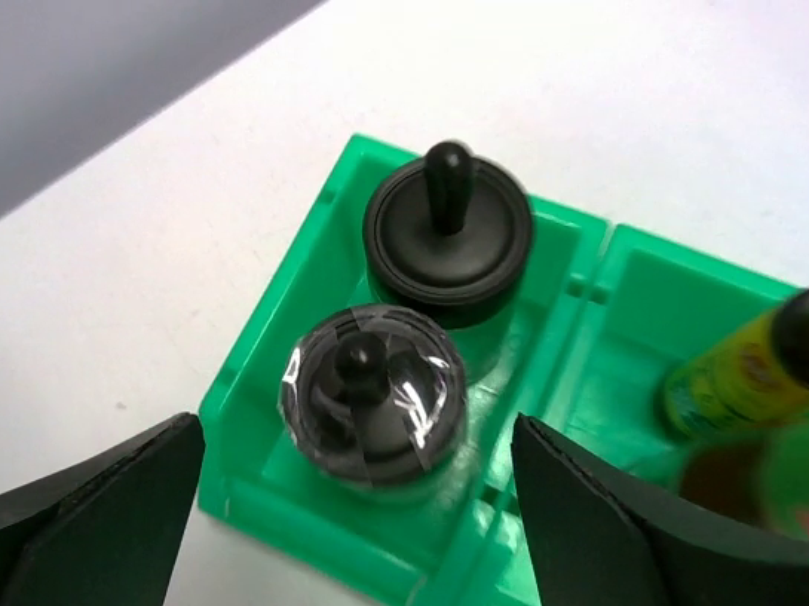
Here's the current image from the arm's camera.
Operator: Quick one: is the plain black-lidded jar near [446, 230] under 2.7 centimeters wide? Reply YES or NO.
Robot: NO
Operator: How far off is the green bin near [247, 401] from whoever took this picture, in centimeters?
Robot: 24.5 centimeters or so.
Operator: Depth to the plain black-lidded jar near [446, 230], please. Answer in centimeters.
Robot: Somewhere near 19.5 centimeters.
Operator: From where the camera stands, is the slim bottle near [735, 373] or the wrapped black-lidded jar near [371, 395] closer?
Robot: The closer one is the wrapped black-lidded jar.
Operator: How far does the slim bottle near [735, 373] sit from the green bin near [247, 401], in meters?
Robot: They're about 0.191 meters apart.
